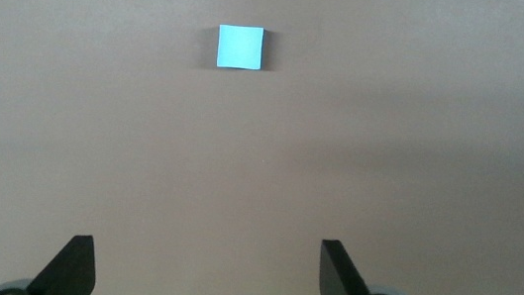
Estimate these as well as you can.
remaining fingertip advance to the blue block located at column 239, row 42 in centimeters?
About 37.9 cm
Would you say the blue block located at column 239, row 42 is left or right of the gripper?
Right
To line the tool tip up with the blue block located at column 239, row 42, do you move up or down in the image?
Up
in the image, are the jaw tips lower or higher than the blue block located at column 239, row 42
Lower
